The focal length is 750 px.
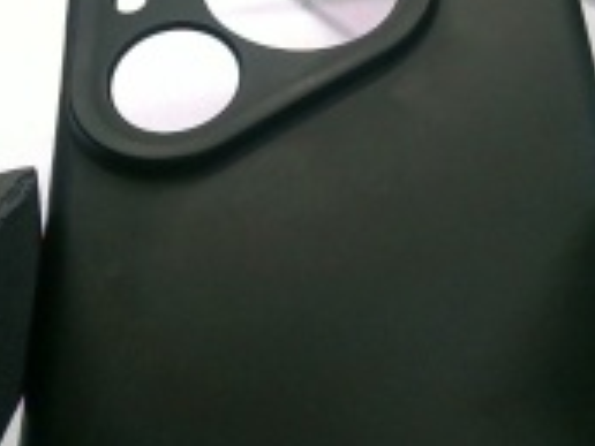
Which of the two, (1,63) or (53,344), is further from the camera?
(1,63)

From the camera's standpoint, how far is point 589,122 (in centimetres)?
9.8

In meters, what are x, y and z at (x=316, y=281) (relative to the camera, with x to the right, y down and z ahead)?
(0.002, 0.007, 0.092)

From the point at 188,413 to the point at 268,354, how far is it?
0.037 feet

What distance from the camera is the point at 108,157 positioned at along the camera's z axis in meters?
0.096

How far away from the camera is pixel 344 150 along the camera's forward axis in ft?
0.320

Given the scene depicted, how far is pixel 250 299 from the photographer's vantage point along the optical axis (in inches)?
3.58

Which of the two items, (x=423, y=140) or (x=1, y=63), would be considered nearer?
(x=423, y=140)

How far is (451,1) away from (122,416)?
70 millimetres

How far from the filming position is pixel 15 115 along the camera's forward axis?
0.268 metres

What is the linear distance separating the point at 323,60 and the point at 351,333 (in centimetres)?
3.7

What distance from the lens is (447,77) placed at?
10.1 centimetres

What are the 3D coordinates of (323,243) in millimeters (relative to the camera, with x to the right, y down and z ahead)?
(3, 3, 93)

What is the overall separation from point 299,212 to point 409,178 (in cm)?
1.5

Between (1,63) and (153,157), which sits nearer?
(153,157)

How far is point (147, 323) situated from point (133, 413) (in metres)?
0.011

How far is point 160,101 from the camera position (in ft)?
0.959

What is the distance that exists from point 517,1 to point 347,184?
0.120 feet

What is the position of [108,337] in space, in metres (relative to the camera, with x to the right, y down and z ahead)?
(-0.023, 0.014, 0.090)

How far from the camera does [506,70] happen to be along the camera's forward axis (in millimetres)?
101

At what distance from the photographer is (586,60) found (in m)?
0.103
